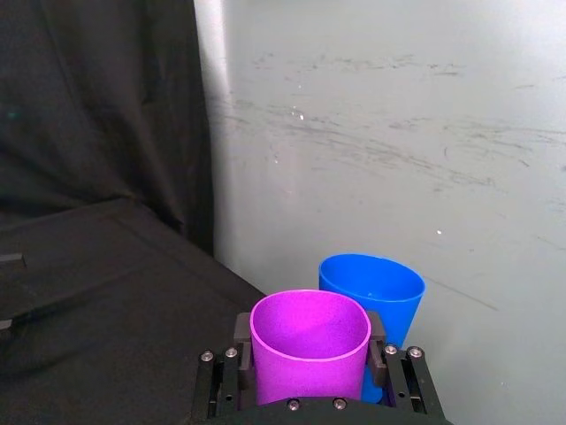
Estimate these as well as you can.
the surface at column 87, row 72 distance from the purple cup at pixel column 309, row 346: 0.689 meters
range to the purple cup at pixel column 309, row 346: 0.172 meters
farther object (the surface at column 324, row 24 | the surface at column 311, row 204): The surface at column 311, row 204
